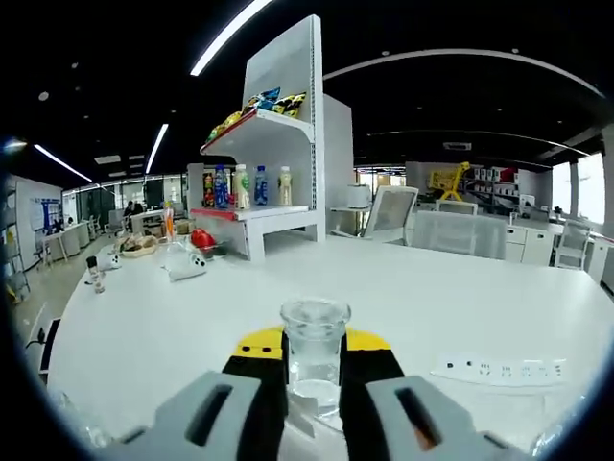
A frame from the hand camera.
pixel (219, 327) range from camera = 12.6 inches
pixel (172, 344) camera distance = 9.6 inches
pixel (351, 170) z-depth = 127.6 inches
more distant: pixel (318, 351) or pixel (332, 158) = pixel (332, 158)
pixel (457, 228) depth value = 28.3 inches
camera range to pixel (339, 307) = 4.2 inches
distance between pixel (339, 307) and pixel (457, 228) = 33.9 inches
